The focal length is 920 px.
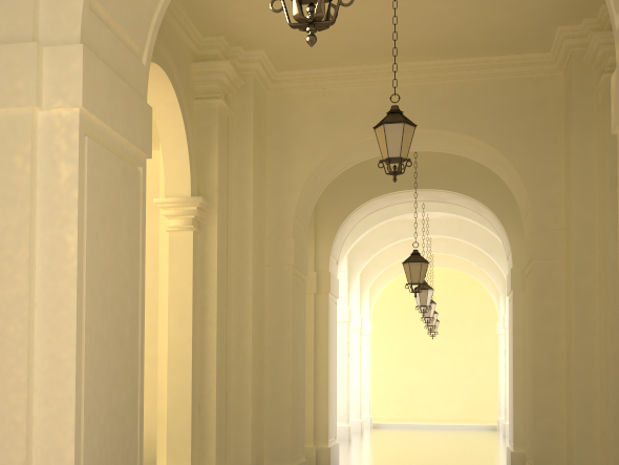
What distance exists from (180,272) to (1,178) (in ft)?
21.4

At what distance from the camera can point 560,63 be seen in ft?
46.0

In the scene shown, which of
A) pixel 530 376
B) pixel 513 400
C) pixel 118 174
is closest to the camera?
pixel 118 174

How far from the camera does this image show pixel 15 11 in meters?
6.27

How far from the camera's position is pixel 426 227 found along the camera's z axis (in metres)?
27.9

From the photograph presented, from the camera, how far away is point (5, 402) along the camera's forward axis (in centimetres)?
585

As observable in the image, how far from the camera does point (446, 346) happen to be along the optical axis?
132 feet

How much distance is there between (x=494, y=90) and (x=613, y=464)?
5.84 meters

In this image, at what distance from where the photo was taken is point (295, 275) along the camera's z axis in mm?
14959

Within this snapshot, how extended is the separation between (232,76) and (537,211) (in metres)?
4.91

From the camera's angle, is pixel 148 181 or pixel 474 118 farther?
pixel 148 181

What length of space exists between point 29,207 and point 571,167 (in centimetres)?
912

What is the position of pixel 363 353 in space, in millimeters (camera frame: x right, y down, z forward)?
(2067, 4628, 35199)

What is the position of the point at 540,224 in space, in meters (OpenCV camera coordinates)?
(3.40, -0.09, 14.03)

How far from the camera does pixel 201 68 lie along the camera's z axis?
13.2 metres

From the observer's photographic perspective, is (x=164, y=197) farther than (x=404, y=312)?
No

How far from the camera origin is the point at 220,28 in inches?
513

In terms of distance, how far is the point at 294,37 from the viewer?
1340 cm

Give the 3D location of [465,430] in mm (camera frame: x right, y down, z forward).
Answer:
(5677, 7229, 33448)

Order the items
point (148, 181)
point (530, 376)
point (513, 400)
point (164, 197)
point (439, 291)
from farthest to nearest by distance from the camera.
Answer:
point (439, 291) > point (148, 181) > point (513, 400) > point (530, 376) > point (164, 197)

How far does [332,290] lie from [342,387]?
9101 mm

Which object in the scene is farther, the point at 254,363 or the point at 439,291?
the point at 439,291

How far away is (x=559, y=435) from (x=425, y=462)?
6.90 meters
